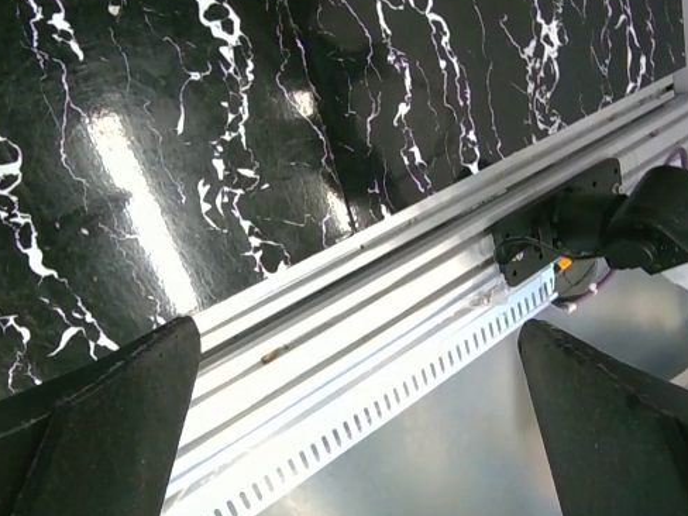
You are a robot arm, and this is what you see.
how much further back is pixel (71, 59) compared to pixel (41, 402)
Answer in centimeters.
23.4 centimetres
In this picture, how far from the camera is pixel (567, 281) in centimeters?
59.3 centimetres
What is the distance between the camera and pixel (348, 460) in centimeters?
47.5 centimetres
